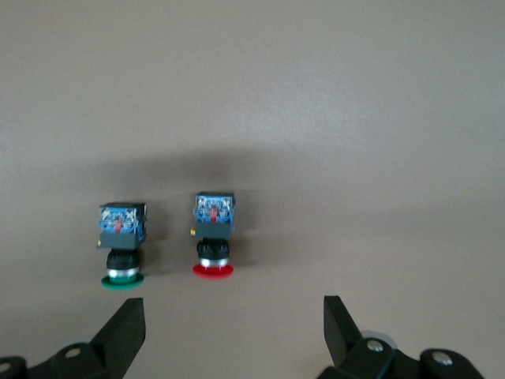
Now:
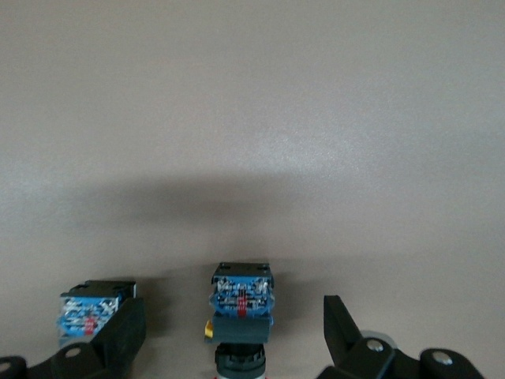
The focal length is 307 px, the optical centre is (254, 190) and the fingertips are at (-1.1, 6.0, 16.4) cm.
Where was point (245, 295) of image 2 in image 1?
[215, 208]
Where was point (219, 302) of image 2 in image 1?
[199, 212]
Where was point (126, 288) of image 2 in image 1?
[140, 205]
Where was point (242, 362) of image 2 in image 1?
[213, 249]
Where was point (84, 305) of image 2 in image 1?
[114, 213]
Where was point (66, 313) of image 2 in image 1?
[103, 218]
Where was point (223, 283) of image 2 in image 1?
[202, 200]
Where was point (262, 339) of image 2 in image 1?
[225, 235]
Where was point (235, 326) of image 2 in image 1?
[209, 228]
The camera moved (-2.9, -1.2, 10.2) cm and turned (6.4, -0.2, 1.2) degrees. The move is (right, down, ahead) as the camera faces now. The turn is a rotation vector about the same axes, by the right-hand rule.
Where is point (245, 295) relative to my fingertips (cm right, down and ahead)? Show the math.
In image 1: (215, 208)
Lens distortion: small
With the camera's turn undone = (215, 208) rotated by (-6.4, 0.2, -1.2) degrees = (216, 244)
Shift in y = 244 − 295 = -51 px
Pixels from centre = 244 − 190 = 54 px
Depth = (focal length × move down − pixels from centre × move ahead) ÷ shift = (307 × (-1.2) − 54 × 10.2) ÷ (-51) = (-368.4 − 550.8) ÷ (-51) = -919.2 ÷ (-51) = 18.0 cm
Right of the camera = (x − centre x) × depth ÷ focal length = (245 − 254) × 18.0 ÷ 307 = -0.5 cm
Down from the camera = (y − centre y) × depth ÷ focal length = (295 − 190) × 18.0 ÷ 307 = 6.2 cm
From the fingertips = (right, down, depth) − fingertips = (-0.5, 6.2, 18.0) − (-1.1, 6.0, 16.4) = (0.6, 0.2, 1.6) cm
Would closing now pinch that exact spot? no
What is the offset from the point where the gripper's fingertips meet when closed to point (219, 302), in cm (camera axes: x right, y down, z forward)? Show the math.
In image 1: (199, 212)
Lens distortion: small
With the camera's turn undone = (199, 212) rotated by (-6.4, 0.2, -1.2) degrees = (200, 248)
Shift in y = 248 − 302 = -54 px
Pixels from centre = 248 − 190 = 58 px
Depth = (focal length × move down − pixels from centre × move ahead) ÷ shift = (307 × (-1.2) − 58 × 10.2) ÷ (-54) = (-368.4 − 591.6) ÷ (-54) = -960 ÷ (-54) = 17.8 cm
Right of the camera = (x − centre x) × depth ÷ focal length = (219 − 254) × 17.8 ÷ 307 = -2.0 cm
Down from the camera = (y − centre y) × depth ÷ focal length = (302 − 190) × 17.8 ÷ 307 = 6.5 cm
From the fingertips = (right, down, depth) − fingertips = (-2.0, 6.5, 17.8) − (-1.1, 6.0, 16.4) = (-0.9, 0.5, 1.4) cm
Would closing now pinch that exact spot? maybe
